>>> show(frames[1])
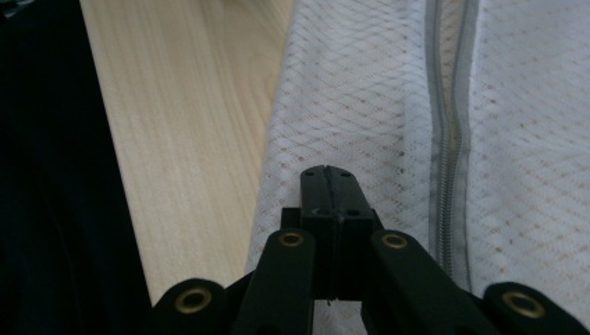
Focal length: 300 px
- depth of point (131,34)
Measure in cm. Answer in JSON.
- {"value_cm": 14.4}
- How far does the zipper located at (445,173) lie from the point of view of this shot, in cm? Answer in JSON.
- {"value_cm": 11.7}
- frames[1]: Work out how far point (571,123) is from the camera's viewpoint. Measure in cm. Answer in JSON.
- {"value_cm": 11.8}
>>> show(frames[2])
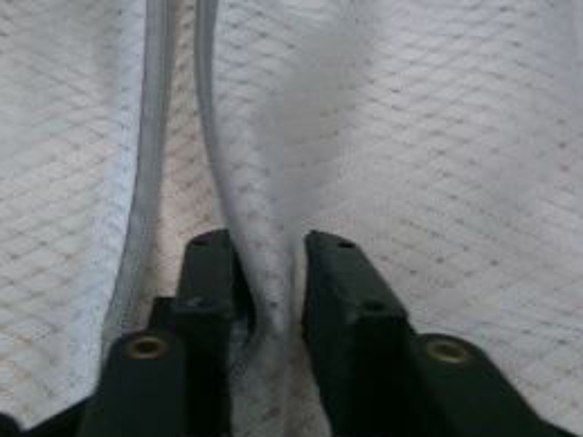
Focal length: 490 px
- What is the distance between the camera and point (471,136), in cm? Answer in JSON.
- {"value_cm": 12.4}
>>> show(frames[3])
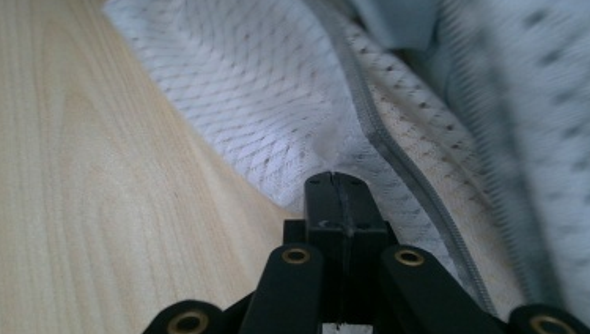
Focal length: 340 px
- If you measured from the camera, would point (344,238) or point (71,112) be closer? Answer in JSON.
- {"value": "point (344,238)"}
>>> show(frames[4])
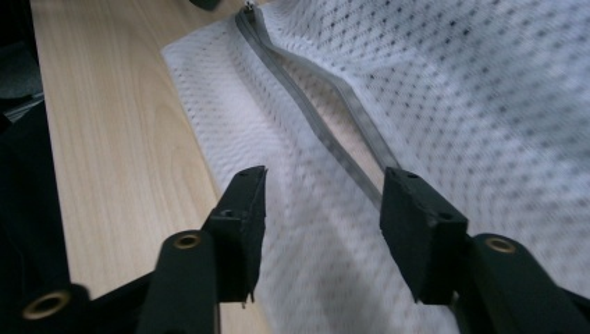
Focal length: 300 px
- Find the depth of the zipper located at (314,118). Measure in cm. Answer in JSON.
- {"value_cm": 17.0}
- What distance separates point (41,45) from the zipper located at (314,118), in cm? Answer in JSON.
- {"value_cm": 22.7}
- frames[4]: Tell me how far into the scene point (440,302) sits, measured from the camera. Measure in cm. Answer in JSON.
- {"value_cm": 7.5}
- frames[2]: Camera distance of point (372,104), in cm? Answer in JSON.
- {"value_cm": 12.8}
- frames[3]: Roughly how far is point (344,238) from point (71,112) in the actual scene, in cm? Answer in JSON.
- {"value_cm": 12.6}
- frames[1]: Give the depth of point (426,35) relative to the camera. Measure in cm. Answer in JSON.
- {"value_cm": 14.1}
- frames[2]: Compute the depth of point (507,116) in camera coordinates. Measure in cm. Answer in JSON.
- {"value_cm": 12.8}
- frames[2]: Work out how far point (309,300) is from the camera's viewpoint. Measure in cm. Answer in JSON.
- {"value_cm": 8.9}
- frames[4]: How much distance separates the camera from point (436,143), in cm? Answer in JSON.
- {"value_cm": 15.9}
